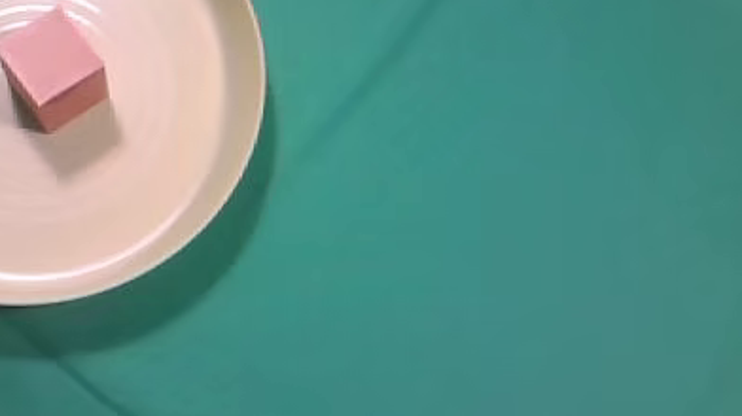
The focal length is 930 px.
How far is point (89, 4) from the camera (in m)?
0.391
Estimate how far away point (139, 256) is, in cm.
36.4
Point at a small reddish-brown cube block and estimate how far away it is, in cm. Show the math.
Location: (53, 70)
Edge pixels: (25, 23), (76, 117)
Apparent size = √((76 − 25)² + (117 − 23)²) = 107 px
True size ≈ 4.1 cm
Depth = focal length × true size ÷ apparent size = 930 × 4.1 ÷ 107 = 35.6 cm
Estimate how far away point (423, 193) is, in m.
0.392
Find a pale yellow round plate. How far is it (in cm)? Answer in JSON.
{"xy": [180, 154], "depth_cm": 37.8}
